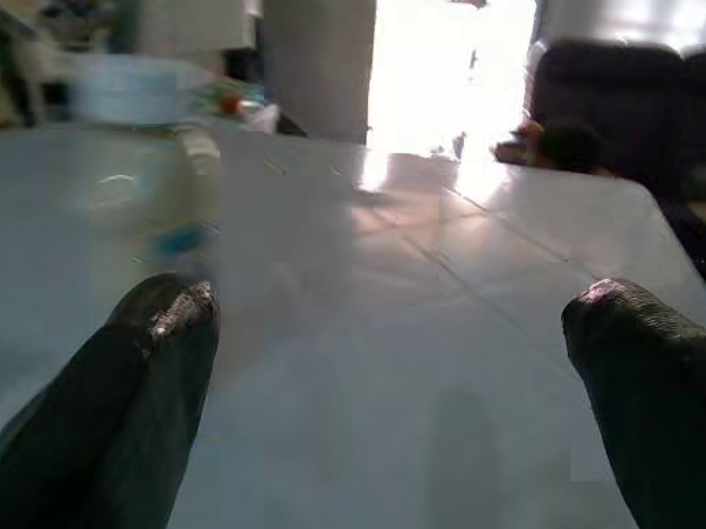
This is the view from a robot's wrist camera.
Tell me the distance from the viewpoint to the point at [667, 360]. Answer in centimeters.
7.5 cm.

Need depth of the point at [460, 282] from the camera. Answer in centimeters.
37.7 cm.

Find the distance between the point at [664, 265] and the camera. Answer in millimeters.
444 mm.

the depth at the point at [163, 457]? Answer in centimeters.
7.2 cm.

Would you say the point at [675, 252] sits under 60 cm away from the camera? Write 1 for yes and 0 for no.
1

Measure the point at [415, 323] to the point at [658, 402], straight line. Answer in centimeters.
24.4 cm.

